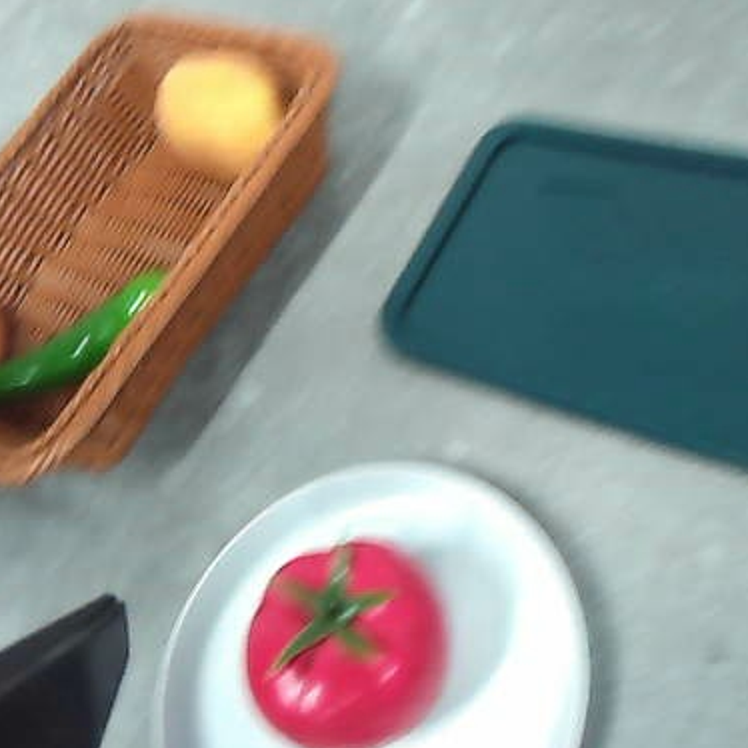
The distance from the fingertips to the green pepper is 41.3 cm.
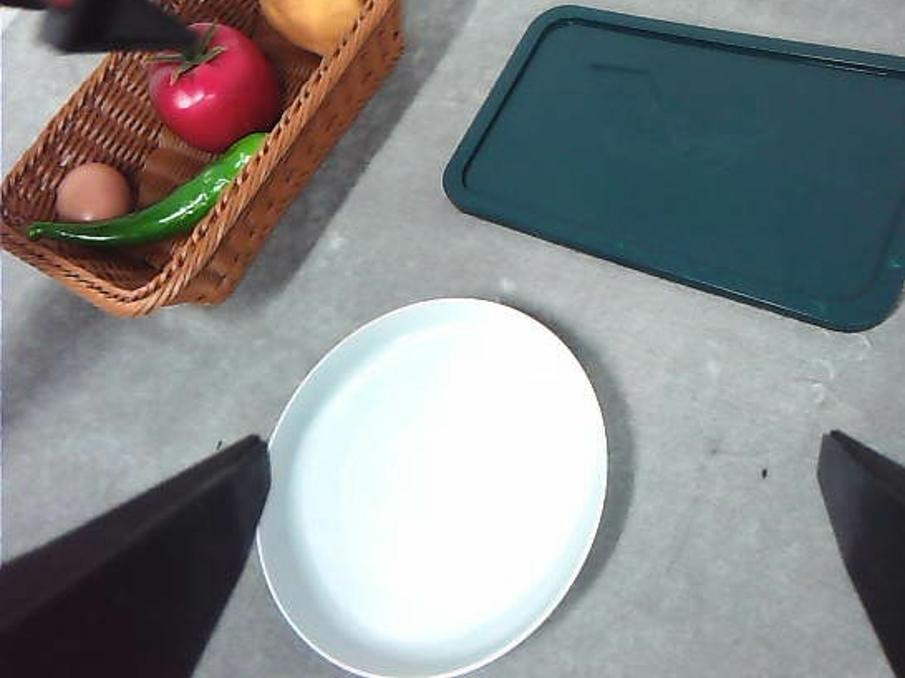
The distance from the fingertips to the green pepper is 42.5 cm.
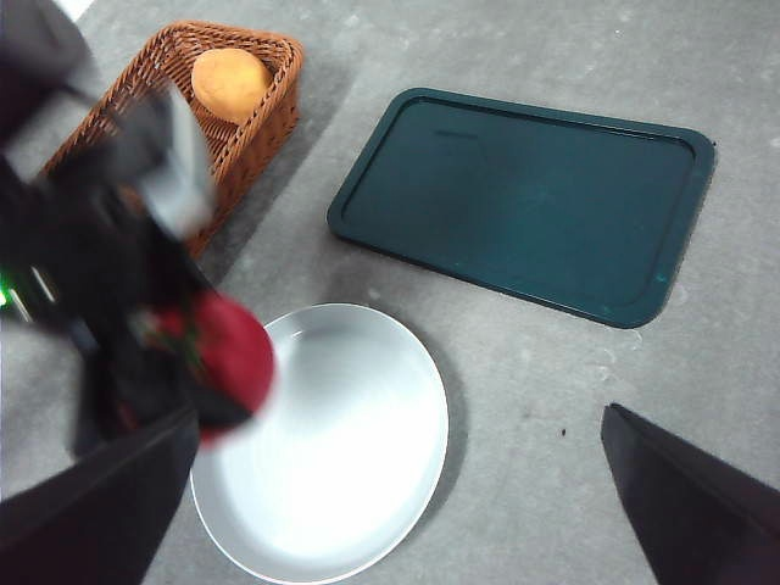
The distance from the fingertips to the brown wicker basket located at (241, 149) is 38.4 cm.
